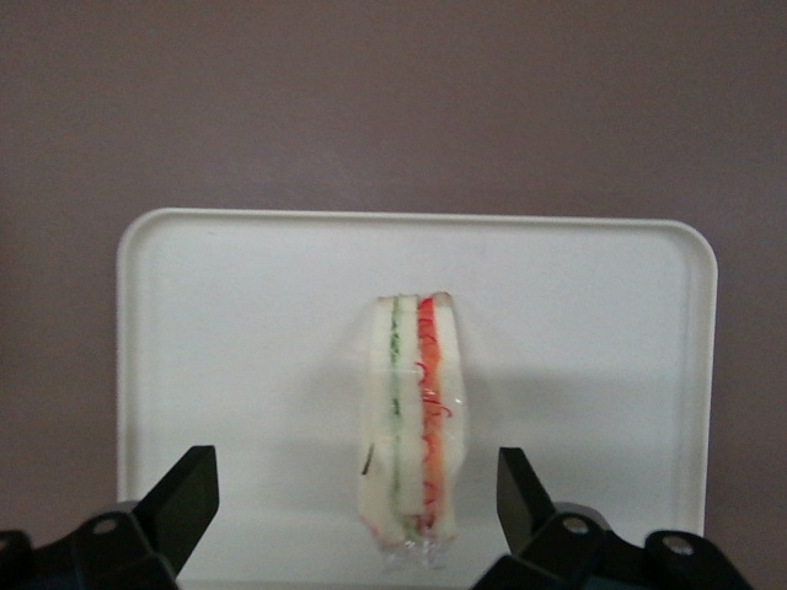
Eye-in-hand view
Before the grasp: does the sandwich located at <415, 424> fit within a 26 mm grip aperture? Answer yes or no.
no
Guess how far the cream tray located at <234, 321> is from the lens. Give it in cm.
The cream tray located at <234, 321> sits 31.3 cm from the camera.
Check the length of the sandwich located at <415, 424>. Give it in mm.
End to end, the sandwich located at <415, 424> spans about 128 mm.
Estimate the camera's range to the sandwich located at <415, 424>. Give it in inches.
In this image, the depth of the sandwich located at <415, 424> is roughly 8.8 in.
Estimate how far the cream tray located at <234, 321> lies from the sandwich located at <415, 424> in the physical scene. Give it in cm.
The 3D distance between the sandwich located at <415, 424> and the cream tray located at <234, 321> comes to 15.3 cm.
